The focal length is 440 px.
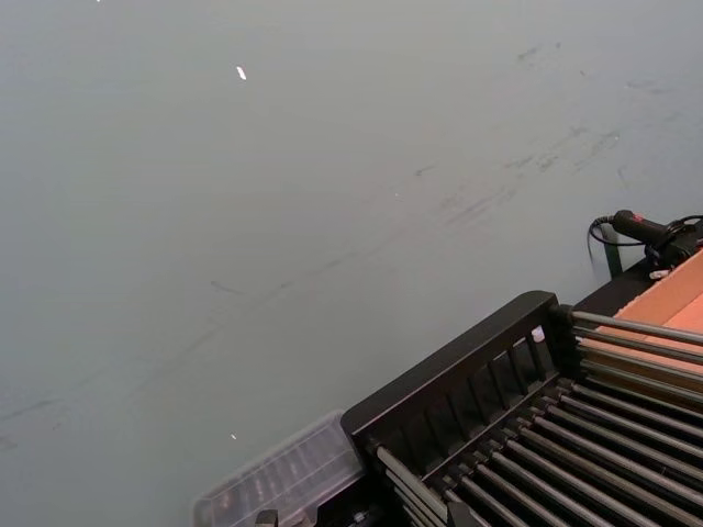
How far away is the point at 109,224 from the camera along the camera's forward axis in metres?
0.370

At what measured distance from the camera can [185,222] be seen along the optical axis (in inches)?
15.25

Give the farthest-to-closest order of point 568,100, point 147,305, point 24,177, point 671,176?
1. point 671,176
2. point 568,100
3. point 147,305
4. point 24,177

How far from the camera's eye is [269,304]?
1.448ft

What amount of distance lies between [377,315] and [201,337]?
0.186 metres

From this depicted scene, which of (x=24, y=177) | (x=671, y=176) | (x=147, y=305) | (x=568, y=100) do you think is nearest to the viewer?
(x=24, y=177)

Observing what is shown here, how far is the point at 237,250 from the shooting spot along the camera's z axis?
16.24 inches

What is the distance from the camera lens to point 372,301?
1.572 ft

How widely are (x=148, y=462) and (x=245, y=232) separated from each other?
0.270 metres

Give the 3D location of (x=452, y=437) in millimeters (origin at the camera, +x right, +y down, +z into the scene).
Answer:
(87, 156, 390)

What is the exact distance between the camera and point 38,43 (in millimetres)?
310

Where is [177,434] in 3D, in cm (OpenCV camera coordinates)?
(-18.7, 17.9, 45.5)

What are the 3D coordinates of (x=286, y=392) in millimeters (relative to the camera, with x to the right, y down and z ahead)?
(-76, 142, 480)

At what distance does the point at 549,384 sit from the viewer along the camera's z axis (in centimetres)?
40.4

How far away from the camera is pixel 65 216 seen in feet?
1.171

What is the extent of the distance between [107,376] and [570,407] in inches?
16.84

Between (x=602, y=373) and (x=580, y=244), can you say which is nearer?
(x=602, y=373)

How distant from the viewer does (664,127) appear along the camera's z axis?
0.590m

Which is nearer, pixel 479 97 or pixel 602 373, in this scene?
pixel 602 373

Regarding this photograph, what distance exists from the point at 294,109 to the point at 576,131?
0.351 m

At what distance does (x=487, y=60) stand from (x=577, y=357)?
0.992ft

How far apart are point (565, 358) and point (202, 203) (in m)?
0.359

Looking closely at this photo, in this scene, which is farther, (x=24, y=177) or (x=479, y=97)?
(x=479, y=97)
